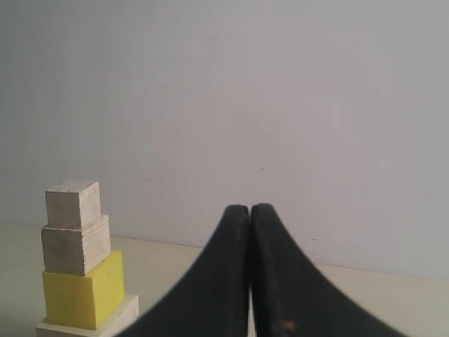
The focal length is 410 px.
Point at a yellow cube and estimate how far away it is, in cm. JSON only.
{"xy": [80, 302], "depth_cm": 43.8}
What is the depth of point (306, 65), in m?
0.682
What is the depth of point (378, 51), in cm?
64.5
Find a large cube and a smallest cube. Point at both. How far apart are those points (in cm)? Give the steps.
Large cube: pixel (71, 251), depth ≈ 43.1 cm
Smallest cube: pixel (73, 201), depth ≈ 41.7 cm
Offset in the image plane ≈ 5.5 cm
Depth offset = 43.1 - 41.7 = 1.4 cm
Total distance = √(offset in the image plane² + depth offset²) = √(5.5² + 1.4²) = 5.7 cm
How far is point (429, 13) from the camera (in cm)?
61.5
